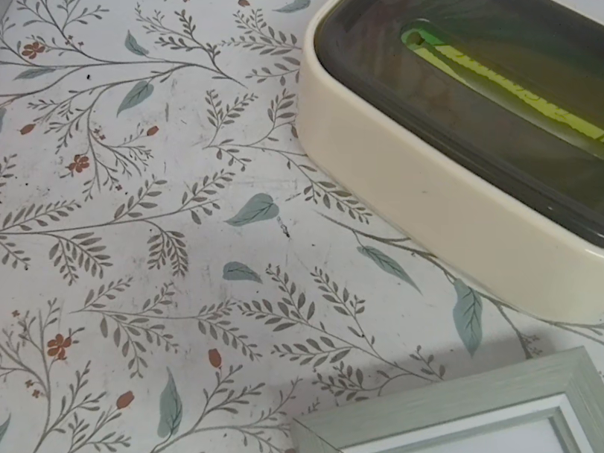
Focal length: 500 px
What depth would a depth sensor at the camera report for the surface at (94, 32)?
36.3 centimetres
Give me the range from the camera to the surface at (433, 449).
22.2 centimetres
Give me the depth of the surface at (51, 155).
30.7 centimetres
